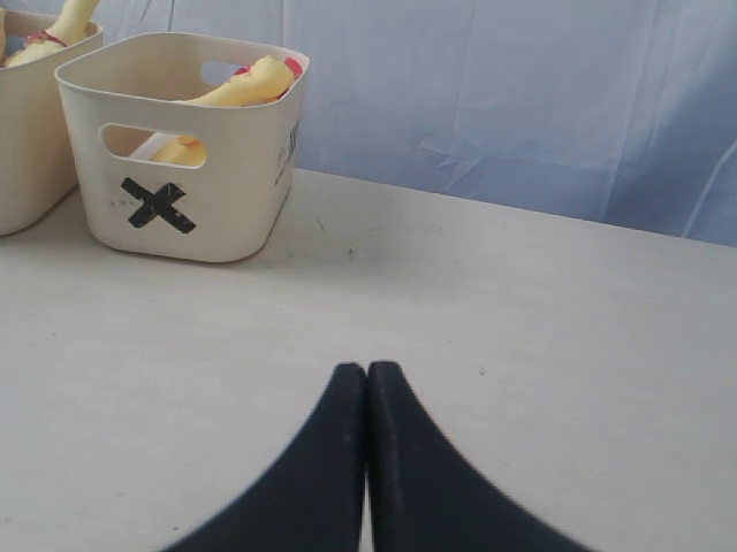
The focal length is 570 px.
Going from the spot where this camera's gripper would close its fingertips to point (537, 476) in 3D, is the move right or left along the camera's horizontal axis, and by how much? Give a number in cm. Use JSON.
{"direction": "right", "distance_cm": 10.2}

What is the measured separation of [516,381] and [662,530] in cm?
12.5

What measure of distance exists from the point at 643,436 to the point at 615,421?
0.72 inches

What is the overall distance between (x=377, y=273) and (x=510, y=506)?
17.62 inches

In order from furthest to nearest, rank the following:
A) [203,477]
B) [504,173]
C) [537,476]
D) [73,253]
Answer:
[504,173] > [73,253] > [537,476] > [203,477]

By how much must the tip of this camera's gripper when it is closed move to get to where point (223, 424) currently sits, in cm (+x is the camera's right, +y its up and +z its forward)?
(-8.6, -7.3, 22.5)

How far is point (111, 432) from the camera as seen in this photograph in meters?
0.331

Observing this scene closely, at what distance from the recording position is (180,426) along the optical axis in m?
0.340

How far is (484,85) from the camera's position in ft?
2.402

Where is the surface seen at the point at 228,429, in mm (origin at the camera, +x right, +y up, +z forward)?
(-83, -107, 343)

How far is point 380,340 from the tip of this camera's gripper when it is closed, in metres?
0.314

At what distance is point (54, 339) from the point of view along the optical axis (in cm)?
39.0

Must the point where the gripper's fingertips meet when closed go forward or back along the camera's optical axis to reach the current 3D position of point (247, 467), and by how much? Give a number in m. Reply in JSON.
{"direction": "forward", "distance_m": 0.202}

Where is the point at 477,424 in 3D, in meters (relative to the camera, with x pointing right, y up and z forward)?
(0.072, -0.112, 0.370)

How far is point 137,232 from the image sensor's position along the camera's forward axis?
47.6 cm

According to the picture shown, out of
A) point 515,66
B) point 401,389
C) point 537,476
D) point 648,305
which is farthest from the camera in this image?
point 515,66

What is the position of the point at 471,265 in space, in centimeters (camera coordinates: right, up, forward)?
(10.1, -1.2, 54.7)

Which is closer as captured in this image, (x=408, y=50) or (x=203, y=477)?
(x=203, y=477)

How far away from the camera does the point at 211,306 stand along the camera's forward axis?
44.3 centimetres

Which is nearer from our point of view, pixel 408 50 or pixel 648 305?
pixel 648 305

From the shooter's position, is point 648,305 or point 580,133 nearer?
point 648,305

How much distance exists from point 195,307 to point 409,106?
44.6 cm

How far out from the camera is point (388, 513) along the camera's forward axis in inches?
2.69

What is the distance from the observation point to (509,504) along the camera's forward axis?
68mm

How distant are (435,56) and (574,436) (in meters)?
0.516

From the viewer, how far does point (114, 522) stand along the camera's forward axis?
28.5cm

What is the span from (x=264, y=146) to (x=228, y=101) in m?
0.143
